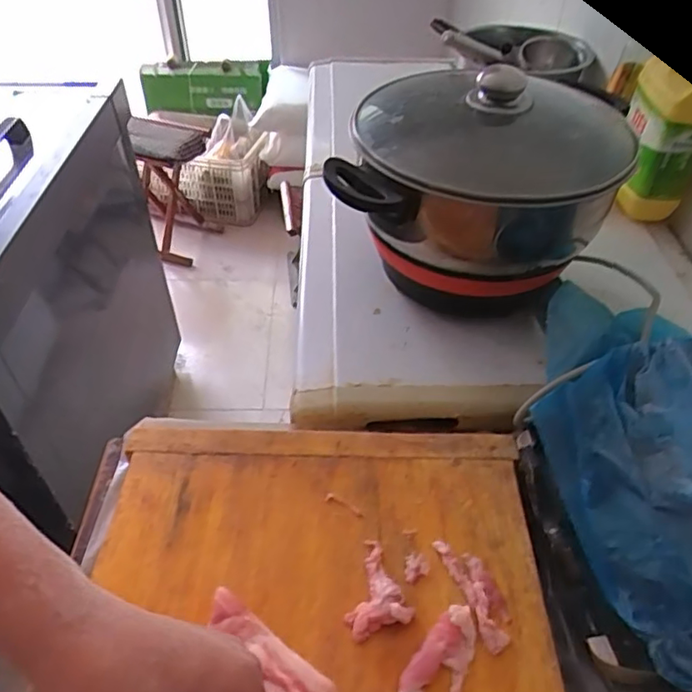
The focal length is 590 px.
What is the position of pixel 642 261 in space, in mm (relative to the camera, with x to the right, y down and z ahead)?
(391, -112, 781)

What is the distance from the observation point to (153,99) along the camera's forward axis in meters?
2.584

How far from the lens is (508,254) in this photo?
0.625 metres

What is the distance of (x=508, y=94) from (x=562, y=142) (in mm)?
96

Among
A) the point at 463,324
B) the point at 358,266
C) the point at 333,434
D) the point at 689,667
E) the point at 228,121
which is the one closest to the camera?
the point at 689,667

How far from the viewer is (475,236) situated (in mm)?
611

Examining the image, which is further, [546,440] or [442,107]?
[442,107]

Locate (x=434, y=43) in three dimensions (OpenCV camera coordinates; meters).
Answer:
(0.172, -0.586, 1.148)

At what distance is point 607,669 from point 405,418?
27.7 centimetres

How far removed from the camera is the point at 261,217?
244.9cm

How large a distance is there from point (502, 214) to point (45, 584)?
49.7 cm

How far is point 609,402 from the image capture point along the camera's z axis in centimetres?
46.7

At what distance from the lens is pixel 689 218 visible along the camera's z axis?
32.91 inches

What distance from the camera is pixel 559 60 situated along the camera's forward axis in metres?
1.174

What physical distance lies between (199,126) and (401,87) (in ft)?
5.831

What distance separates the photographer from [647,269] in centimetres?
76.3

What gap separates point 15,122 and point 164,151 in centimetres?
90.3

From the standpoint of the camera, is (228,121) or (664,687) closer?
(664,687)

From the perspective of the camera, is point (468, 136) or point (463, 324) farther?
point (463, 324)

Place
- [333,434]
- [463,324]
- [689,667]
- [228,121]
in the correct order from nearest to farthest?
[689,667] < [333,434] < [463,324] < [228,121]

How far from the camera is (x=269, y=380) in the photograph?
1978 millimetres

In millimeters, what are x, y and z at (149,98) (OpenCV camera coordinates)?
(-844, -1063, 2545)

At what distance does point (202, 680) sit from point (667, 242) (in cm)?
83.0
